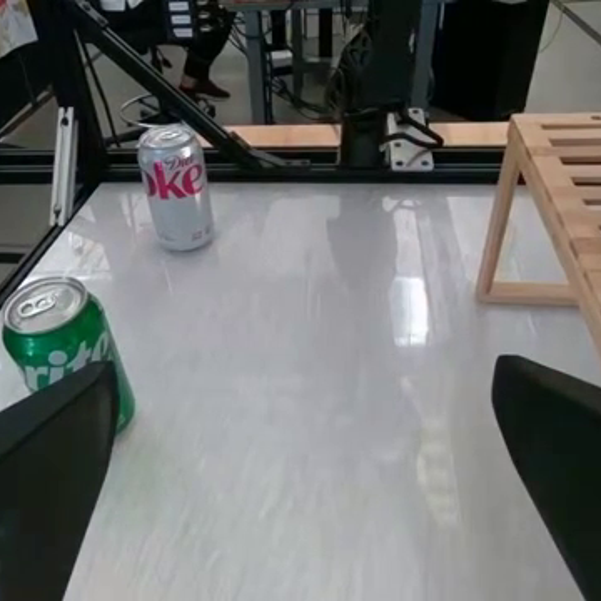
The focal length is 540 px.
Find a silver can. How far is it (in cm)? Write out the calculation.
Location: (176, 189)
Opposite edges: (164, 127), (189, 250)
Apparent span = sqrt((189 - 164)**2 + (250 - 127)**2) = 126 px
Physical span ~ 13.1 cm
Distance = focal length * physical span / apparent span = 540 * 13.1 / 126 = 56.1 cm
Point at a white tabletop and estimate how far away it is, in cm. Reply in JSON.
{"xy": [359, 384], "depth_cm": 44.2}
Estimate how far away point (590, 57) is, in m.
3.171
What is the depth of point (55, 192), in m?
0.691
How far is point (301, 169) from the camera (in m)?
0.708
